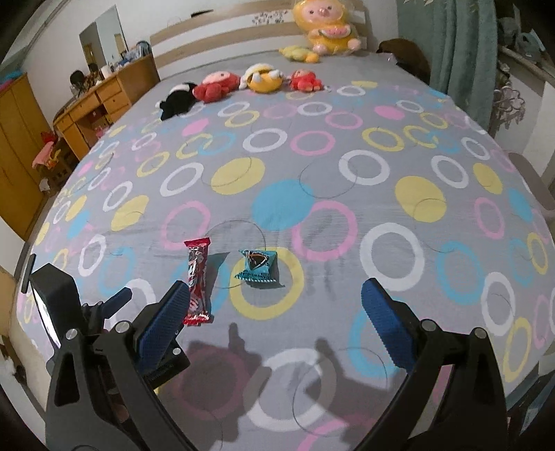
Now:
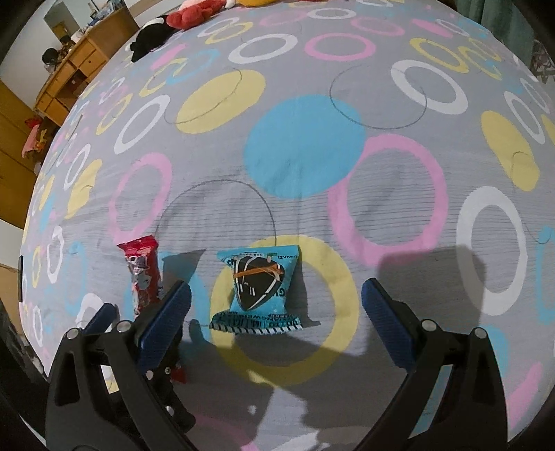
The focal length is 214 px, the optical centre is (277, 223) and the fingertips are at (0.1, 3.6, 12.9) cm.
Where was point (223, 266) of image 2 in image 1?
[239, 258]
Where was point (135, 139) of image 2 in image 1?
[179, 189]
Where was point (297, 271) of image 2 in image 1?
[275, 261]
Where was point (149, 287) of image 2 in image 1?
[201, 263]
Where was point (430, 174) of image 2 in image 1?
[347, 219]
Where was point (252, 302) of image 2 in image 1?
[254, 266]
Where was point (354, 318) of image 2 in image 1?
[300, 284]
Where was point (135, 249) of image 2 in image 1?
[196, 244]
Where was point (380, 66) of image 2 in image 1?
[334, 157]
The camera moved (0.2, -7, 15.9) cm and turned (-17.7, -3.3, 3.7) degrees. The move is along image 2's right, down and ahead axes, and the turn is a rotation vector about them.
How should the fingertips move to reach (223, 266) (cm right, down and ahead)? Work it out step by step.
In image 1: (239, 258)
Lens distortion: small
Corrected for the turn = (239, 258) rotated by (17.7, 3.3, -3.7) degrees = (252, 193)
Disparity in y = 193 - 266 = -73 px
Pixels from centre = 193 - 223 = -30 px
Depth = (focal length × move down - pixels from centre × move ahead) / disparity = (214 × (-7) - (-30) × 15.9) / (-73) = (-1498 - (-477)) / (-73) = -1021 / (-73) = 14.0 cm
Right of the camera = (x - centre x) × depth / focal length = (223 - 277) × 14.0 / 214 = -3.5 cm
Down from the camera = (y - centre y) × depth / focal length = (266 - 223) × 14.0 / 214 = 2.8 cm
From the fingertips = (right, down, depth) - fingertips = (-3.5, 2.8, 14.0) - (0.1, 3.6, 12.9) = (-3.6, -0.8, 1.1) cm
Would closing now pinch that exact spot? maybe
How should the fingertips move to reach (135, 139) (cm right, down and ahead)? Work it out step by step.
In image 1: (179, 189)
Lens distortion: too large to triangulate
Estimated depth ≈ 22.7 cm
Right of the camera ≈ -19.3 cm
Down from the camera ≈ -11.4 cm
From the fingertips = (right, down, depth) - fingertips = (-19.3, -11.4, 22.7) - (0.1, 3.6, 12.9) = (-19.4, -15.0, 9.8) cm
Would closing now pinch that exact spot? no
